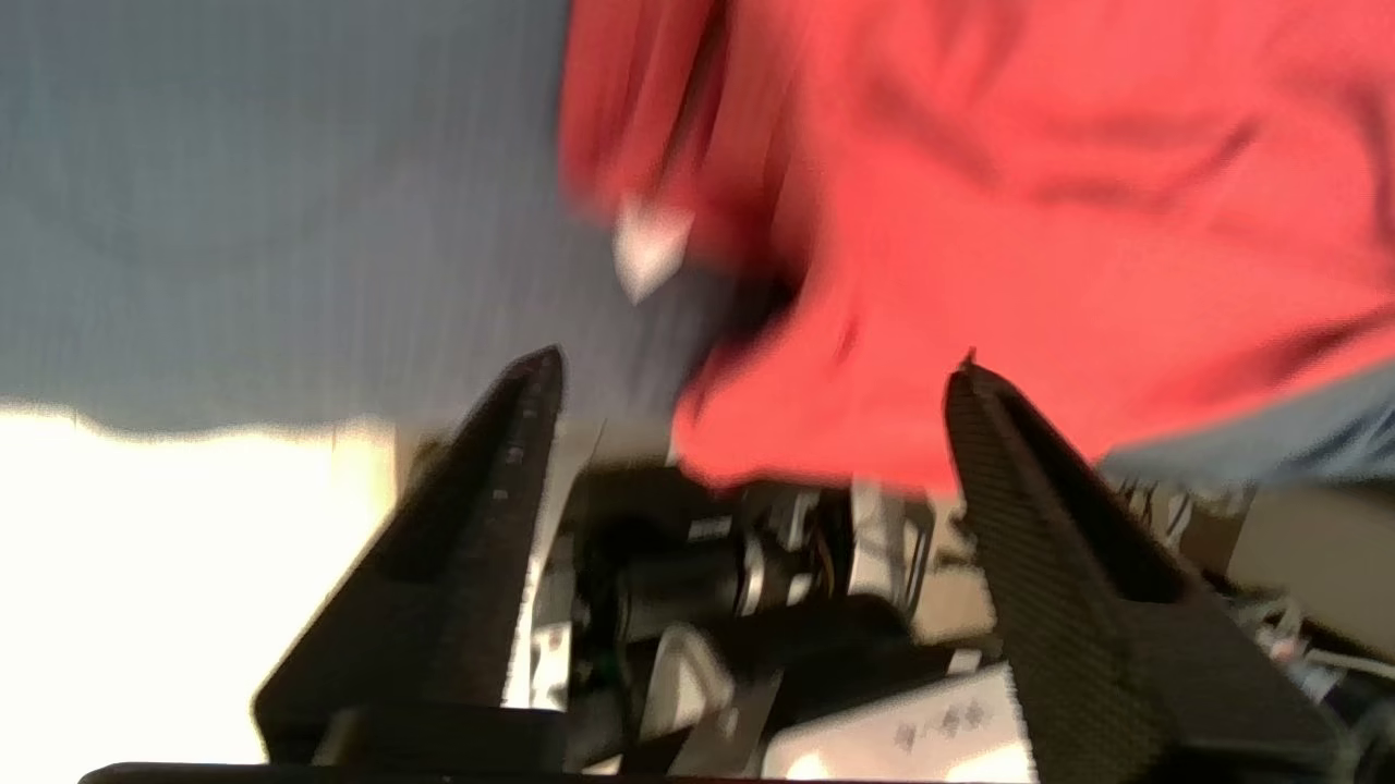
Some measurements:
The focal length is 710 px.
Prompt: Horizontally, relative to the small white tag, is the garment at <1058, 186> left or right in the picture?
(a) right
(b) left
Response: a

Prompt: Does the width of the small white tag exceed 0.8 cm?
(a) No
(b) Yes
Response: b

